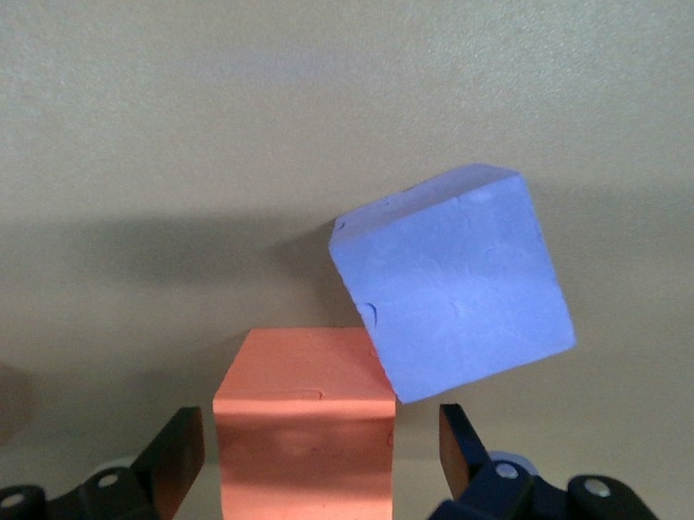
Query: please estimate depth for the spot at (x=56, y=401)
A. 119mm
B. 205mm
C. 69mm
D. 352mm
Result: B. 205mm
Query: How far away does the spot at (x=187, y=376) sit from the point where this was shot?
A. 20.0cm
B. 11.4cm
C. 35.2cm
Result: A. 20.0cm
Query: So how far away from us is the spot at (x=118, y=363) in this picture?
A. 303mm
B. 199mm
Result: B. 199mm
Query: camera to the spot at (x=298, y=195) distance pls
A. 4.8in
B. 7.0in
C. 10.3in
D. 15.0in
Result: B. 7.0in
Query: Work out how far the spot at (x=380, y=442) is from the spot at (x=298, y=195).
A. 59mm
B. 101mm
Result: B. 101mm
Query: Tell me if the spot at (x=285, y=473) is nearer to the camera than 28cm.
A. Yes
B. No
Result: A. Yes
